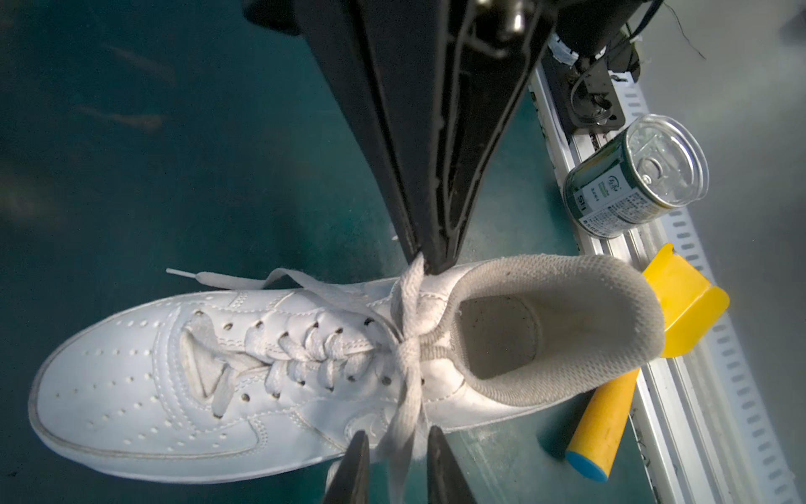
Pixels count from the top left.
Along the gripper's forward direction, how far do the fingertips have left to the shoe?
Still 27mm.
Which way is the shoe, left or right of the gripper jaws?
Left!
